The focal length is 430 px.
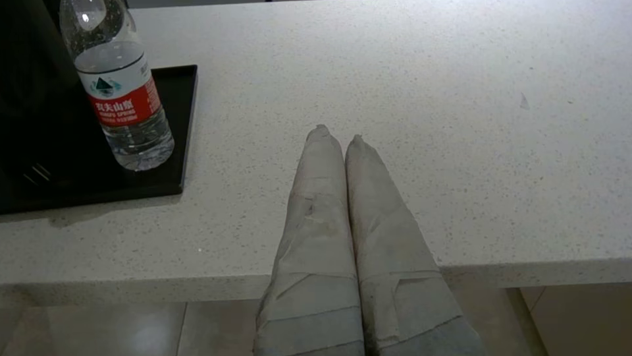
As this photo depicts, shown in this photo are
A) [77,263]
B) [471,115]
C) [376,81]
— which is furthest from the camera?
[376,81]

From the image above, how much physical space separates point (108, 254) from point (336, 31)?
18.66 inches

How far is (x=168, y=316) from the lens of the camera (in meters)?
1.154

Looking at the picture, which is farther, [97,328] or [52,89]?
[97,328]

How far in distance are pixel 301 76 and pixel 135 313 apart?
0.923 m

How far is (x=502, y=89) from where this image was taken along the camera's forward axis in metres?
0.530

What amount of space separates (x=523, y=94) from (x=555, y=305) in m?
0.714

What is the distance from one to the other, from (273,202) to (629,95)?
452mm

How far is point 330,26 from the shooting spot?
68.1 centimetres

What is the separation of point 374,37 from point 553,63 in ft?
0.819

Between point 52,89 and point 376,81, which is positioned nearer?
point 52,89

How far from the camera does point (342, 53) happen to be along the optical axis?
0.614 m

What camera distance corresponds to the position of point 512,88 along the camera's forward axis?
0.534 m

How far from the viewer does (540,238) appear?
36.9cm

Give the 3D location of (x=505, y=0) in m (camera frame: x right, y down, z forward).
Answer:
(0.323, -0.301, 0.726)

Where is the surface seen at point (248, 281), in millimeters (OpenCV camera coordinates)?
(-57, 87, 353)

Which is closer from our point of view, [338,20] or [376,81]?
[376,81]

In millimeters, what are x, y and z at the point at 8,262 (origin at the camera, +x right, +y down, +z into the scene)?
(-273, 75, 364)

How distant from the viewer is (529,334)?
3.480 feet

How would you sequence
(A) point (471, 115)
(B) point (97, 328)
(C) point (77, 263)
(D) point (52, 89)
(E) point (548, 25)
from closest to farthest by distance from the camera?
(C) point (77, 263) < (D) point (52, 89) < (A) point (471, 115) < (E) point (548, 25) < (B) point (97, 328)

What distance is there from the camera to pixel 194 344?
43.00 inches

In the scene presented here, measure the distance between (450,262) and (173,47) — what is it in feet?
1.691

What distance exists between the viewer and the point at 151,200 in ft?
1.358
